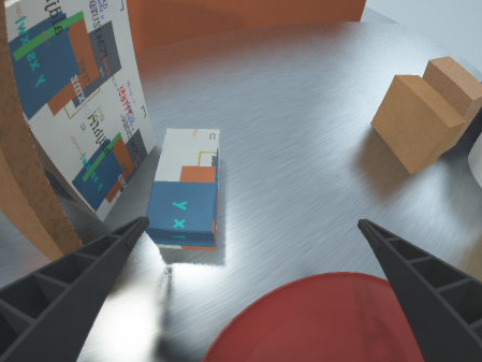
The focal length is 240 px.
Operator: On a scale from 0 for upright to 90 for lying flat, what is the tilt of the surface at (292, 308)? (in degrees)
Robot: 67
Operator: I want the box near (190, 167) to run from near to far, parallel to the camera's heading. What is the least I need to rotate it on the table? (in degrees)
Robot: 5
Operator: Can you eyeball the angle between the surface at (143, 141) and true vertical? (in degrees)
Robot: 0
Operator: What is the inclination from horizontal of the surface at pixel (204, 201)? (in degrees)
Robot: 0
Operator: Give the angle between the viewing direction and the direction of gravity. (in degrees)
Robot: 34
